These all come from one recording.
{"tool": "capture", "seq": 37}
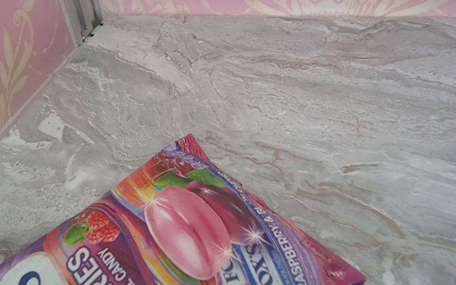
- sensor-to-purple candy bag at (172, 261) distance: 0.15 m
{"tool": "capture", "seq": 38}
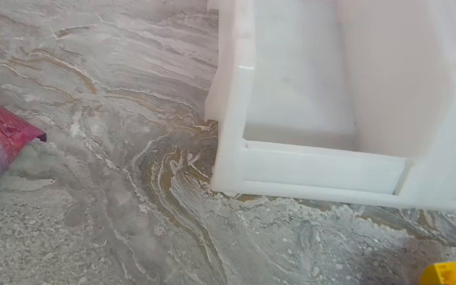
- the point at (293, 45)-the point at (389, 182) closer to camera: The point at (389, 182)
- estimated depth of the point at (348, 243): 0.23 m
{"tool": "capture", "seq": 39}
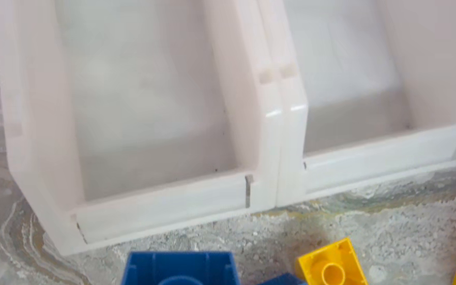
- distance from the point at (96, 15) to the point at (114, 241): 0.14 m
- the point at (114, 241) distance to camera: 0.18 m
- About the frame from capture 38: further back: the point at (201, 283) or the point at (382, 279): The point at (382, 279)
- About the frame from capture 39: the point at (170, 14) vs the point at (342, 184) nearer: The point at (342, 184)
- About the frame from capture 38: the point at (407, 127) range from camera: 0.21 m
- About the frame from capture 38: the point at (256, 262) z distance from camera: 0.21 m
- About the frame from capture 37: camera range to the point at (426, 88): 0.30 m
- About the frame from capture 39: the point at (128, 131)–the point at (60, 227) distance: 0.08 m
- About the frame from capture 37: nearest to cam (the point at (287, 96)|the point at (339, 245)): The point at (339, 245)
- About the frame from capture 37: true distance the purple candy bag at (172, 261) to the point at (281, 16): 0.32 m
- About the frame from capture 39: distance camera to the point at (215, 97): 0.23 m
